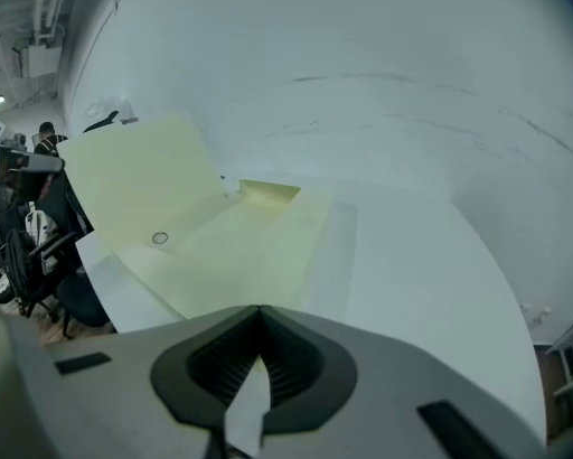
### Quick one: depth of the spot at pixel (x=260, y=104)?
49 cm.

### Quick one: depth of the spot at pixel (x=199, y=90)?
52 cm.

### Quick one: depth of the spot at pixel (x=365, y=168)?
49 cm.

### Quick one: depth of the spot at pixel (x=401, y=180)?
46 cm.

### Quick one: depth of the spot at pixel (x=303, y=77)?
40 cm.

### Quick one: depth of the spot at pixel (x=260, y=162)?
61 cm.

